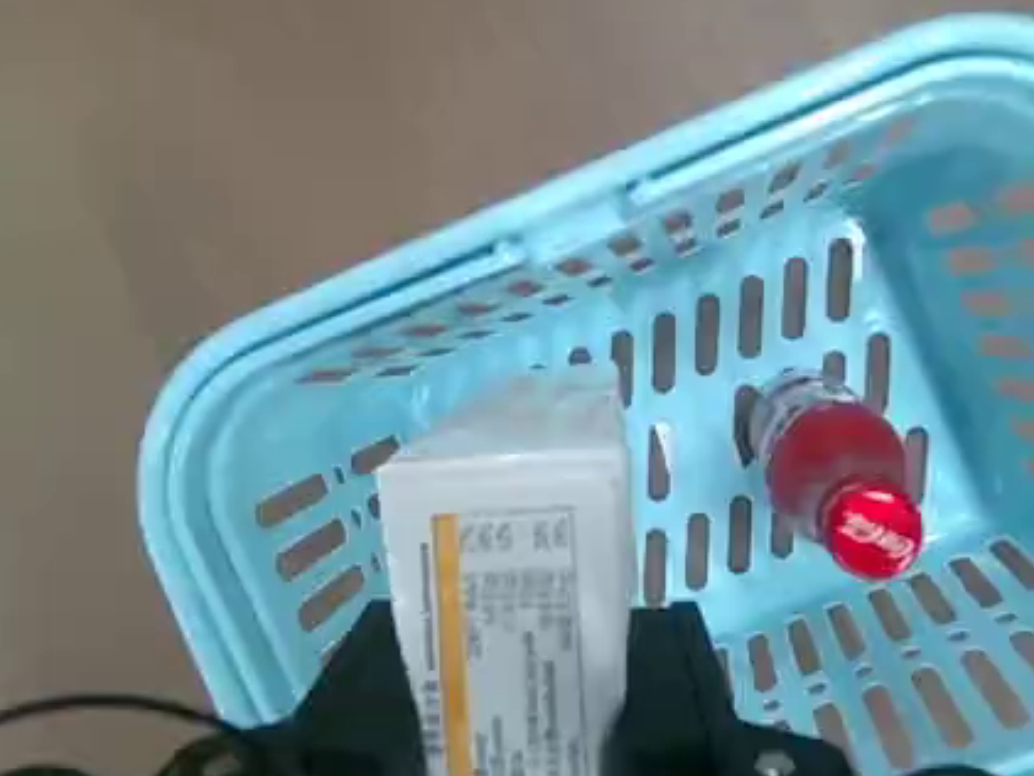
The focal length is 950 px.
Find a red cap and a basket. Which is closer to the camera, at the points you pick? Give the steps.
Red cap: at (873, 531), depth ~ 26.1 cm
Basket: at (956, 214), depth ~ 37.1 cm
Depths: 26.1 < 37.1
Closer to the camera: red cap
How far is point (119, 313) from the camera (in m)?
0.477
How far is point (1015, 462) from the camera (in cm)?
41.7
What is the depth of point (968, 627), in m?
0.366
